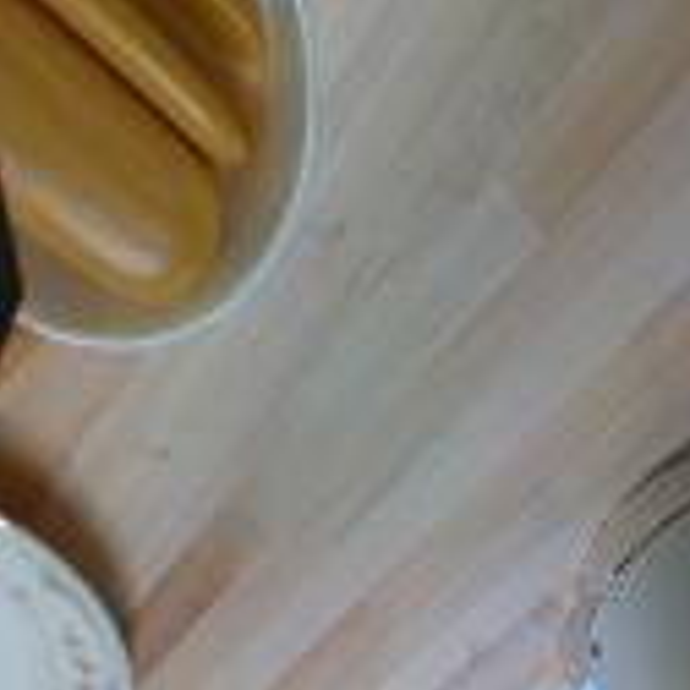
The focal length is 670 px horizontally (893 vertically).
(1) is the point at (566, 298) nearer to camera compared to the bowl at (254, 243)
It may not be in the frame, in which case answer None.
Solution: no
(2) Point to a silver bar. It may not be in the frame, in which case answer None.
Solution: None
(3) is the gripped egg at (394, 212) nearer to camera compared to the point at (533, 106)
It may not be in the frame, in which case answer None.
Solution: None
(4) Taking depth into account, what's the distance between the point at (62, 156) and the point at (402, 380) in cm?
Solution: Straight line: 15.7 cm.
